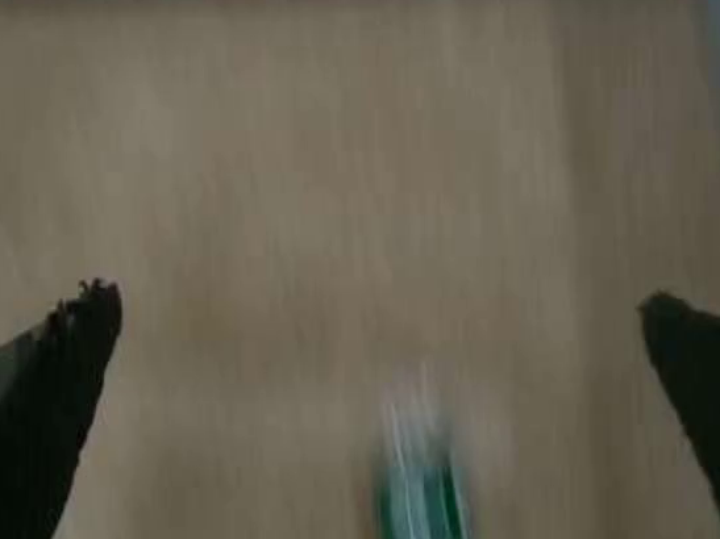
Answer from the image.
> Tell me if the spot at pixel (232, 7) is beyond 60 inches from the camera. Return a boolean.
False
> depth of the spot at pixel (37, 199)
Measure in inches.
23.2 inches or so.
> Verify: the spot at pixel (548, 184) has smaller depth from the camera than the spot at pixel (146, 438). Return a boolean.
False
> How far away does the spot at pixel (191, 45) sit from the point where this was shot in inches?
The spot at pixel (191, 45) sits about 26.3 inches away.
